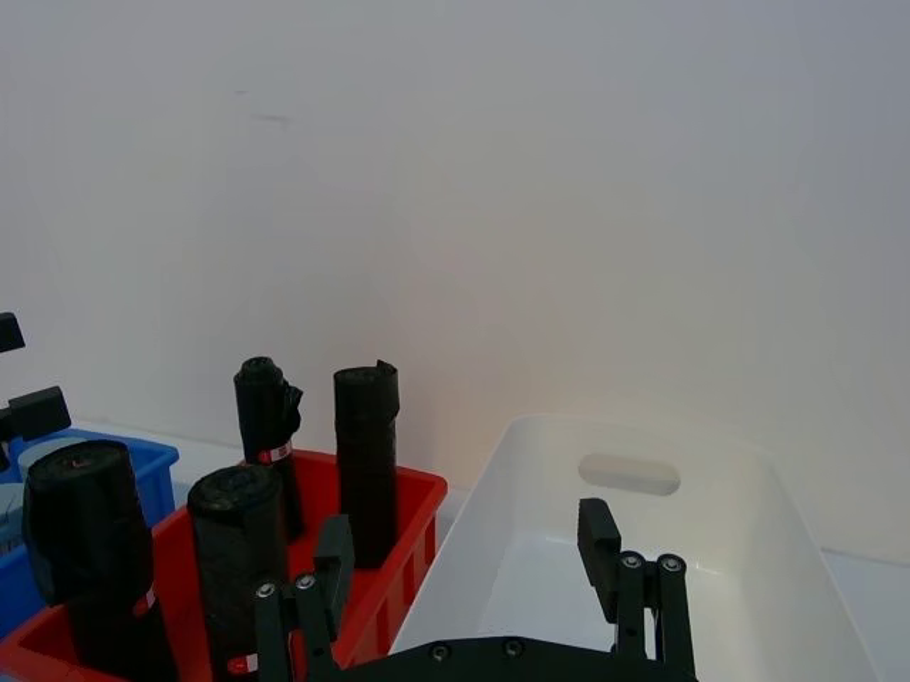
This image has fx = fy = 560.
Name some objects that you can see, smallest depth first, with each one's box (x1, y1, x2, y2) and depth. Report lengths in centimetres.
- black garbage bag roll: [188, 466, 287, 682]; 25.4 cm
- black garbage bag roll: [23, 440, 178, 682]; 28.4 cm
- red plastic basket: [0, 450, 446, 682]; 30.6 cm
- white plastic bin: [394, 416, 876, 682]; 37.1 cm
- black garbage bag roll: [334, 361, 400, 568]; 40.6 cm
- black garbage bag roll: [235, 357, 304, 540]; 43.4 cm

